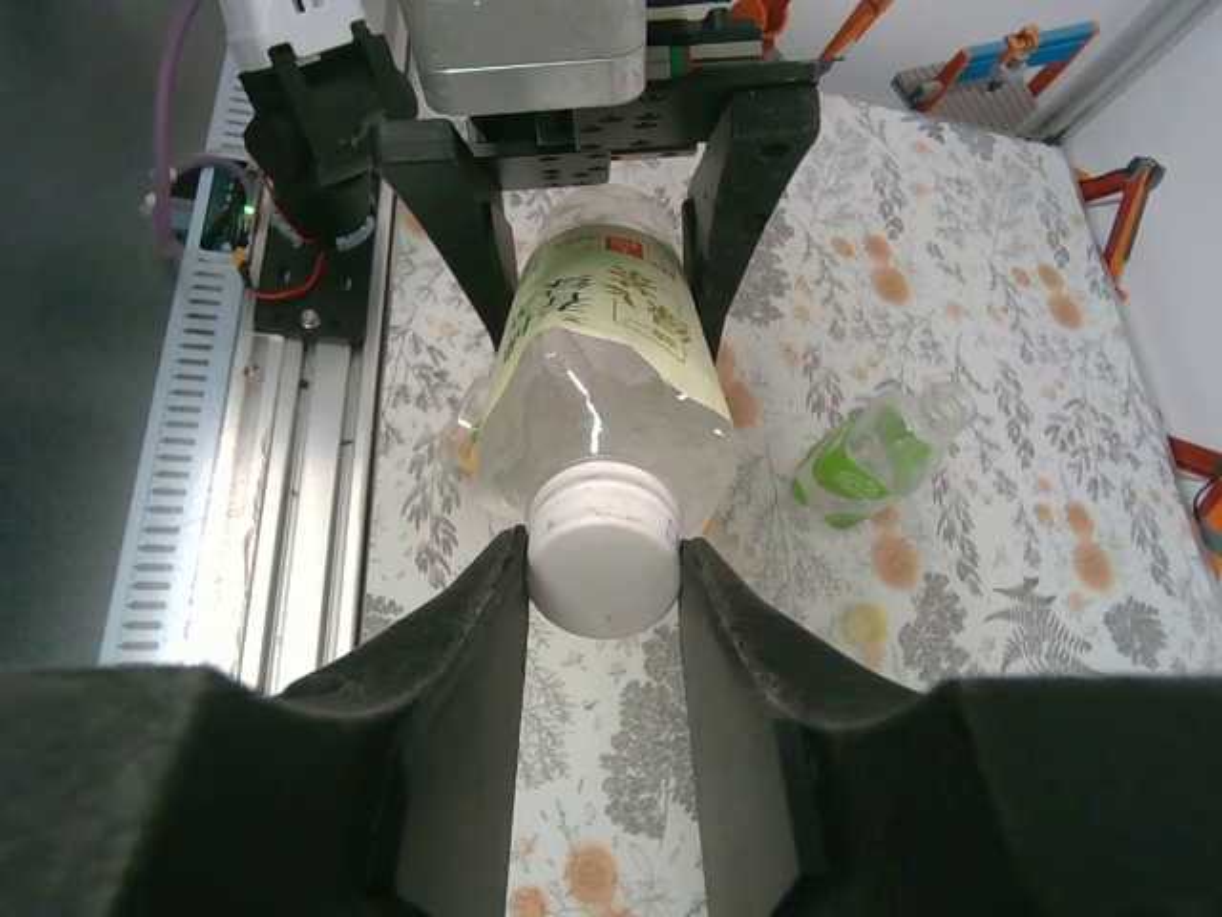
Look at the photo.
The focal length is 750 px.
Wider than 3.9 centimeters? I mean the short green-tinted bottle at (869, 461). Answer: yes
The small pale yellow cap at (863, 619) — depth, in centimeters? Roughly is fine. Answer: 54 centimeters
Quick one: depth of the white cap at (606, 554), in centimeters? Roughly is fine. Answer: 14 centimeters
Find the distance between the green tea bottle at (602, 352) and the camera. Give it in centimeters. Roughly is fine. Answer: 17 centimeters
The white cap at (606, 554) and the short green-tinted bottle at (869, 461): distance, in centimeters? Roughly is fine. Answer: 36 centimeters
